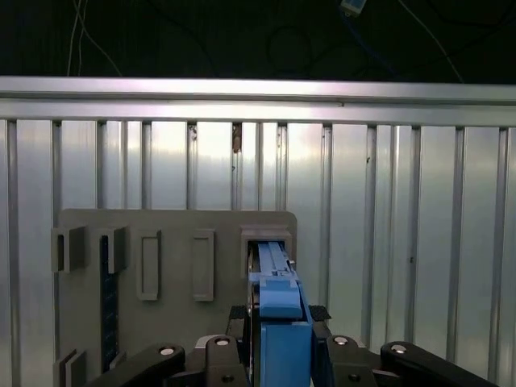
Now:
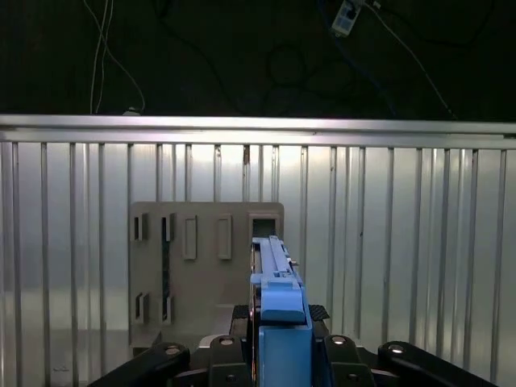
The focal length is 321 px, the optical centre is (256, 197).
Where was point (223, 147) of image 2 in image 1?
[201, 126]
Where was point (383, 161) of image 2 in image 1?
[448, 148]
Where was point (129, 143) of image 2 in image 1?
[55, 120]
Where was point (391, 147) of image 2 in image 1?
[460, 127]
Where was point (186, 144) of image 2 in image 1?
[143, 121]
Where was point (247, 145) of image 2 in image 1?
[239, 123]
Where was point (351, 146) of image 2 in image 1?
[399, 124]
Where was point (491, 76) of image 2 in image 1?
out of view
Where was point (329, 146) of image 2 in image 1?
[365, 124]
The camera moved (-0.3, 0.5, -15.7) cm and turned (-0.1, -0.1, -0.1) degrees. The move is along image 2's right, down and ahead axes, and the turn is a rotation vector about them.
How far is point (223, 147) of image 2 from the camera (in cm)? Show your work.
Match in image 1: (201, 126)
Lens distortion: small
With the camera's turn undone = (201, 126) rotated by (0.1, 0.1, 0.1) degrees = (202, 125)
Disparity in y = 125 - 147 = -22 px
Pixels from centre = 125 - 197 = -72 px
Depth = (focal length · move down - pixels from centre · move ahead) / disparity = (321 · 0.5 - (-72) · (-15.7)) / (-22) = (160.5 - 1130.4) / (-22) = -969.9 / (-22) = 44.1 cm
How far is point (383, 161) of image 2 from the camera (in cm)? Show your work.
Match in image 1: (448, 148)
Lens distortion: small
With the camera's turn undone = (448, 148) rotated by (0.1, 0.1, 0.1) degrees = (449, 148)
Disparity in x = 449 - 383 = 66 px
Pixels from centre = 449 - 256 = 193 px
Depth = (focal length · move right - pixels from centre · move ahead) / disparity = (321 · (-0.3) - 193 · (-15.7)) / 66 = (-96.3 - (-3030.1)) / 66 = 2933.8 / 66 = 44.5 cm
